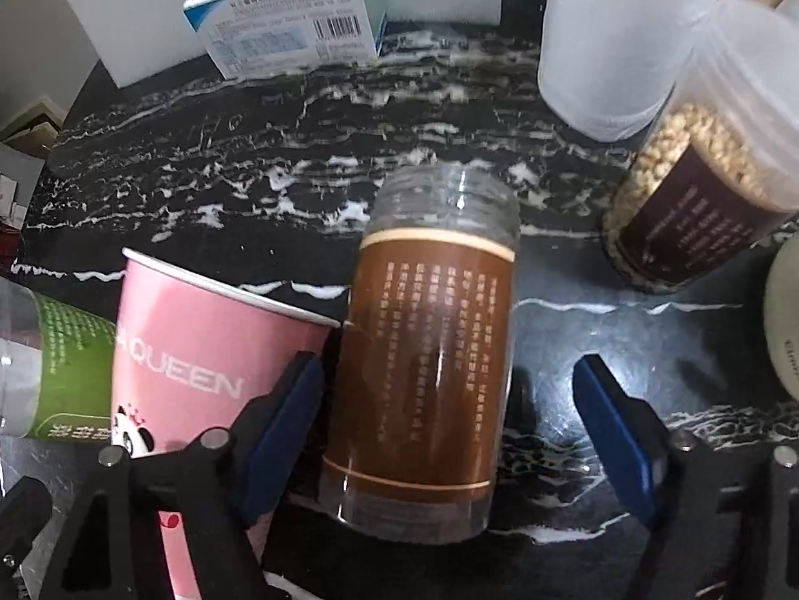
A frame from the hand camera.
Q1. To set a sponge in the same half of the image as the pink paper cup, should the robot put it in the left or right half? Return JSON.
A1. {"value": "left"}

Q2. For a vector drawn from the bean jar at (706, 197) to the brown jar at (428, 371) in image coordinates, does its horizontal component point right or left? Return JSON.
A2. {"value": "left"}

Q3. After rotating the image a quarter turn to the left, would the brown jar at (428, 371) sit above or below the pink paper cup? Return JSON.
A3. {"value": "above"}

